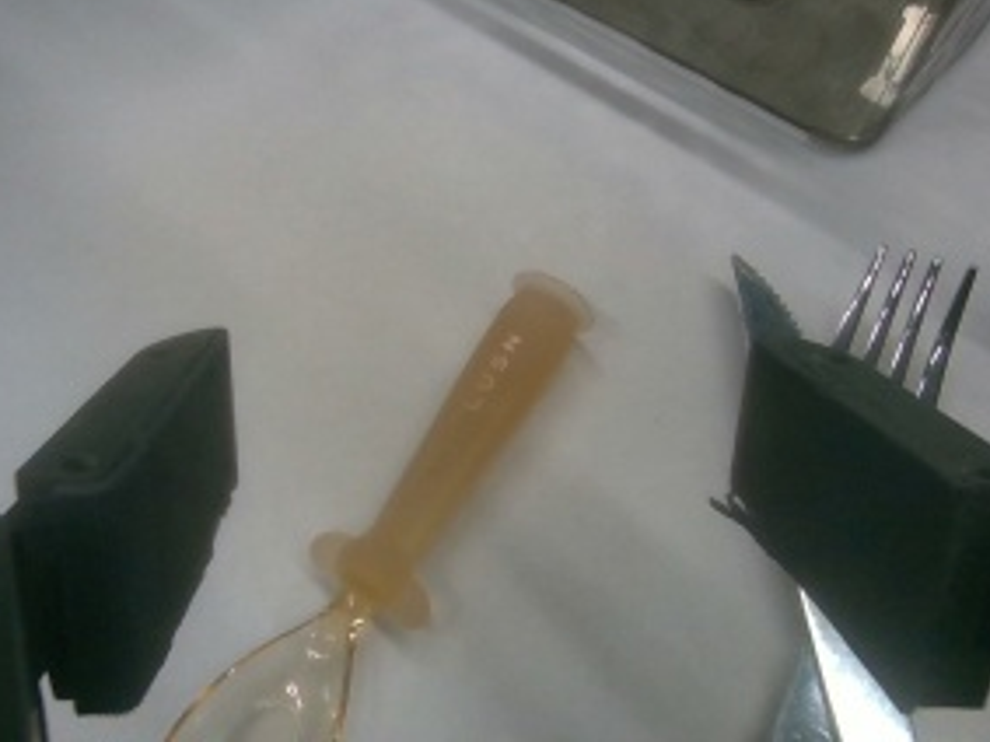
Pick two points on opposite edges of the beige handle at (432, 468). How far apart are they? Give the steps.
Actual span ≈ 8.5 cm
Edge pixels: (361, 597), (541, 273)
Span in the image = √((541 - 361)² + (597 - 273)²) = 371 px
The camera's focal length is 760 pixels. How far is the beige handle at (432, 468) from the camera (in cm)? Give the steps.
Distance = focal length · actual span / span in the image = 760 · 8.5 / 371 = 17.4 cm
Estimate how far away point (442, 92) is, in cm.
23.1
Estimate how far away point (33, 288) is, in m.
0.209
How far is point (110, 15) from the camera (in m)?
0.269
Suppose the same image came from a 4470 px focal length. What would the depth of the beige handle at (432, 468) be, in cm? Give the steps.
Distance = focal length · actual span / span in the image = 4470 · 8.5 / 371 = 102.4 cm
